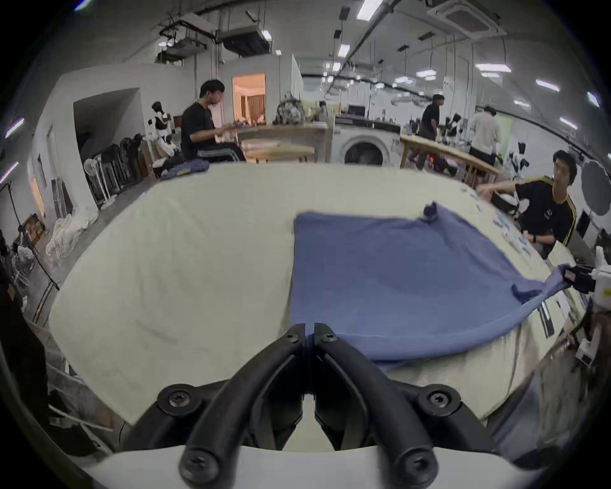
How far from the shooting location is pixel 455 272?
0.35 m

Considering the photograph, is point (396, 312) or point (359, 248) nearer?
point (396, 312)

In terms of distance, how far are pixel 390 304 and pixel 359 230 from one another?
0.690ft

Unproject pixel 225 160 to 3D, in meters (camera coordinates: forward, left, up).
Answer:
(1.389, 0.711, 0.745)

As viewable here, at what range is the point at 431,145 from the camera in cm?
123.7

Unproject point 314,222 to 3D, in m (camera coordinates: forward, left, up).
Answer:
(0.467, -0.024, 0.059)

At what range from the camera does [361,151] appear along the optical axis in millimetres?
1383

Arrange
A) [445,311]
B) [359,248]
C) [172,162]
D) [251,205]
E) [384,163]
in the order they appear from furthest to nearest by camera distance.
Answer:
[172,162] > [384,163] > [251,205] > [359,248] > [445,311]

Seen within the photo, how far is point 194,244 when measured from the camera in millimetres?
395

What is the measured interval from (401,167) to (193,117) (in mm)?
1947

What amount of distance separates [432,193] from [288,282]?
821 millimetres

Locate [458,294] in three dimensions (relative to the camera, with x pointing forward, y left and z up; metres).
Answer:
(0.306, -0.347, -0.112)

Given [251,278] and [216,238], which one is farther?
[216,238]

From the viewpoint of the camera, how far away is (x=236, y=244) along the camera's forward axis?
1.328ft

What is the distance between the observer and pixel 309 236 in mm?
432

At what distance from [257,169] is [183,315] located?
77.5 cm

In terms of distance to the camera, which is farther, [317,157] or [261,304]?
[317,157]

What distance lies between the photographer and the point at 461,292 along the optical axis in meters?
0.31

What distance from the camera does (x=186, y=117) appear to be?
108.4 centimetres

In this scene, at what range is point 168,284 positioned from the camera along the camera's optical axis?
11.97 inches

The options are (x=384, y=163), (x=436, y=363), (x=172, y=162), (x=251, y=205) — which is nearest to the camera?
(x=436, y=363)

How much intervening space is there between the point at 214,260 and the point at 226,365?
22.3cm

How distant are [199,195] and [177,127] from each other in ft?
16.82
